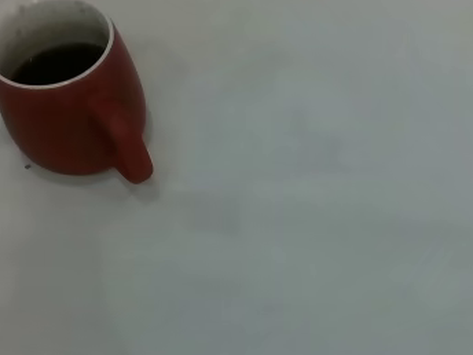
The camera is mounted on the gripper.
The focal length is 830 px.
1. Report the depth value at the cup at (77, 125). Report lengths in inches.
21.4 in
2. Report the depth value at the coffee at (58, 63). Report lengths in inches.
22.6 in
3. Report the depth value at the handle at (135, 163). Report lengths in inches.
21.8 in
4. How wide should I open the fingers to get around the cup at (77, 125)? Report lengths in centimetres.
9.4 cm
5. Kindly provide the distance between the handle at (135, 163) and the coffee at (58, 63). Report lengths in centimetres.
9.1 cm
